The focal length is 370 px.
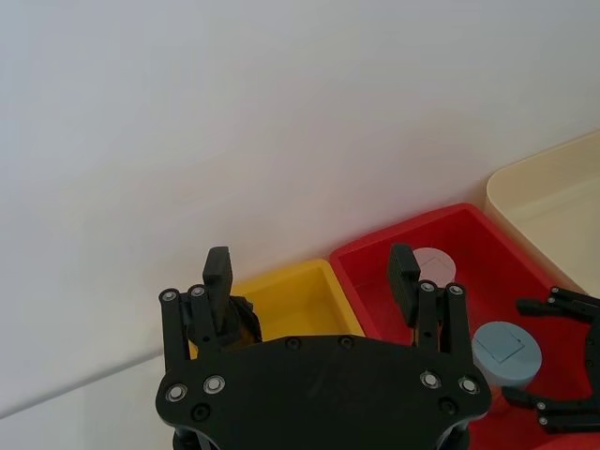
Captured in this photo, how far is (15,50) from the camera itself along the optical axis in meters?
0.203

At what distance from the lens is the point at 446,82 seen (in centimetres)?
34.5

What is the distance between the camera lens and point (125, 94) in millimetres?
238

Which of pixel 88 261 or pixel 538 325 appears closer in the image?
pixel 88 261

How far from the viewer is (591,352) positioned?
0.247 metres

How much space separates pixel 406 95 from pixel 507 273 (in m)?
0.216

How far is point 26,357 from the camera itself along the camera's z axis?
1.100 ft

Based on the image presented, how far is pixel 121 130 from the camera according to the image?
25.0 centimetres

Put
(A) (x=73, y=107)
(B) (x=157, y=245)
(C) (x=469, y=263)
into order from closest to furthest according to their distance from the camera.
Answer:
(A) (x=73, y=107), (B) (x=157, y=245), (C) (x=469, y=263)

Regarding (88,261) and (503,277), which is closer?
(88,261)

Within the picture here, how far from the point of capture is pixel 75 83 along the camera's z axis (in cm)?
22.3

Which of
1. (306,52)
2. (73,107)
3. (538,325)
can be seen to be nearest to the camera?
(73,107)

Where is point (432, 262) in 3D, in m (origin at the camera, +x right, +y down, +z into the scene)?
(0.132, 0.036, 0.363)

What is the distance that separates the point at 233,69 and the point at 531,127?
0.367 m

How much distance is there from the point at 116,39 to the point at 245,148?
114mm

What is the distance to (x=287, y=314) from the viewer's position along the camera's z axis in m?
0.430

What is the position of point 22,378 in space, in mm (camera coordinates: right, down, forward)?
(-263, 144, 347)

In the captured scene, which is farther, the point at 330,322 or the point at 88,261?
the point at 330,322

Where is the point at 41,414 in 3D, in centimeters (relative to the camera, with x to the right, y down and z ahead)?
(-28.9, 21.1, 41.0)

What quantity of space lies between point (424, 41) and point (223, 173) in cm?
20.2

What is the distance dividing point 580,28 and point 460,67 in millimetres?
158

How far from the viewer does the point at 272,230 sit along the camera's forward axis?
36.1cm

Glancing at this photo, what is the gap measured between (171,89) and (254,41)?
0.216 ft
